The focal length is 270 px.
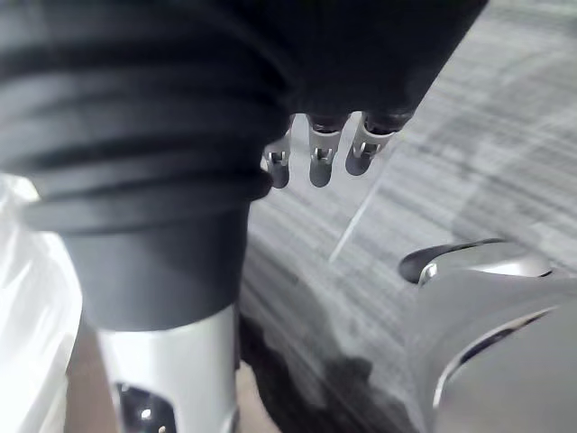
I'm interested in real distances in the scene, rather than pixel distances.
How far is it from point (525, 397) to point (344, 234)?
1.594 ft

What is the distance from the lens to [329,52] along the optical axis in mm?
64

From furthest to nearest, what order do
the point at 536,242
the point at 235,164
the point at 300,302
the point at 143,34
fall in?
the point at 300,302, the point at 536,242, the point at 235,164, the point at 143,34

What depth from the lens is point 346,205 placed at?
612mm

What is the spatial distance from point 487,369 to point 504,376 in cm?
1.0

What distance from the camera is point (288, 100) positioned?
0.218 feet

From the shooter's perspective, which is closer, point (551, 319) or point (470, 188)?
point (551, 319)

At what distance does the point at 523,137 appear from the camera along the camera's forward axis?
0.447 meters

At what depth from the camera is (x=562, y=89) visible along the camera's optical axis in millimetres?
418

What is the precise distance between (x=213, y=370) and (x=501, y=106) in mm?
606

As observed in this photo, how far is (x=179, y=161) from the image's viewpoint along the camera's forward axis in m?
0.050

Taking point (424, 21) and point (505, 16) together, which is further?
point (505, 16)

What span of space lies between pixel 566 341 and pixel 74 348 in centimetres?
49.5

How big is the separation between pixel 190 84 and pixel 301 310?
0.687m

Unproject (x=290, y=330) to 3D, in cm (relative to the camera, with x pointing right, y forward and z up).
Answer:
(2.4, 70.6, -27.0)

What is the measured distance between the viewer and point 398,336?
0.559 metres

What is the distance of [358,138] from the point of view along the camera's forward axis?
152mm

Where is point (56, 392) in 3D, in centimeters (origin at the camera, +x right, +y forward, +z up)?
(-25.9, 30.6, -19.1)

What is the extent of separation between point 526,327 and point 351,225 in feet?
1.481

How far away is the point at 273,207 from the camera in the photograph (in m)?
0.724

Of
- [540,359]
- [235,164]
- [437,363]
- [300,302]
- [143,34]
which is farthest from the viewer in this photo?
[300,302]

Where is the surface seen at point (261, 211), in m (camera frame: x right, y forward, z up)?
(-0.054, 0.746, 0.042)

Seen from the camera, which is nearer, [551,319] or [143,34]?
[143,34]
